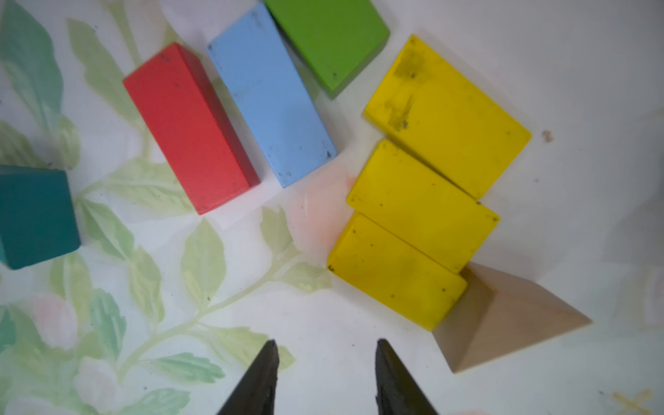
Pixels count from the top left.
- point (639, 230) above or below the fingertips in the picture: Above.
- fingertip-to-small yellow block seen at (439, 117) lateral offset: Right by 1.8 inches.
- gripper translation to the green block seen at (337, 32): Right by 0.1 inches, up by 4.2 inches, forward by 1.8 inches.
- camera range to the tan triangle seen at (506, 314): 3.8 inches.
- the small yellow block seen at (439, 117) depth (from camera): 3.7 inches.
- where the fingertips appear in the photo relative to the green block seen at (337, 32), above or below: Below.
